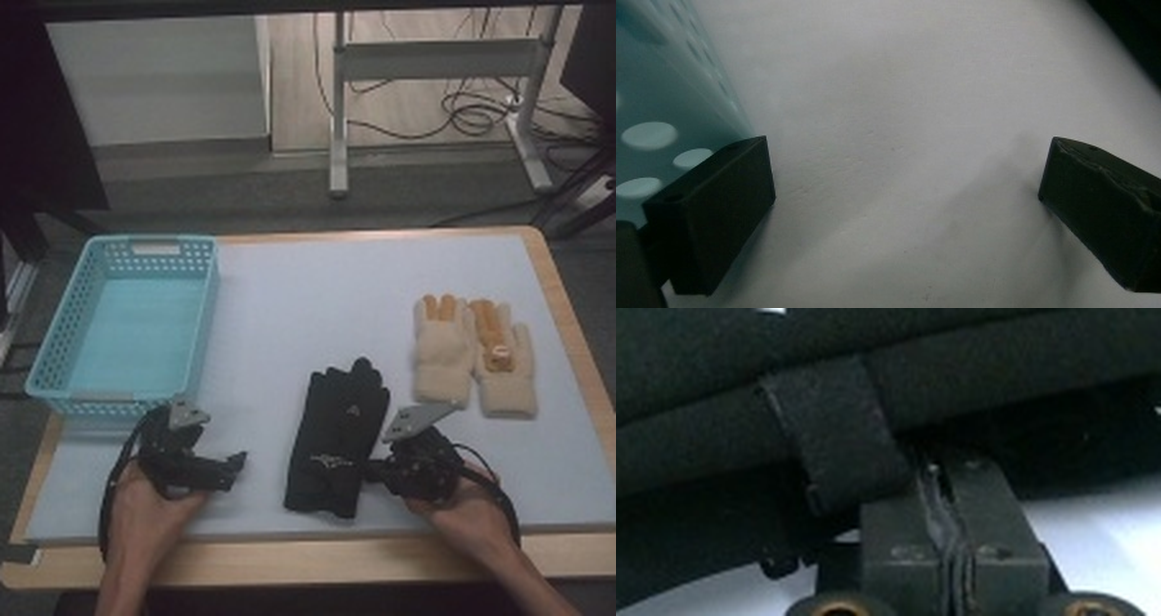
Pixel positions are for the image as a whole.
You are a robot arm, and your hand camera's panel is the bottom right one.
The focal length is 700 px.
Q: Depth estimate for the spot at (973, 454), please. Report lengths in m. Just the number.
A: 0.103
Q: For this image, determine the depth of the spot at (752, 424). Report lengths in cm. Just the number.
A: 8.5
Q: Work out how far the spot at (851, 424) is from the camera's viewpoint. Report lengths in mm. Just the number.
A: 87
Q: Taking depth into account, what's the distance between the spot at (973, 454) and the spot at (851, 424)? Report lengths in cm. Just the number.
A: 2.4
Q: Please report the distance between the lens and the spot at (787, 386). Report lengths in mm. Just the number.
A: 84
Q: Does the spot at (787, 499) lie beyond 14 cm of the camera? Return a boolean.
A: false
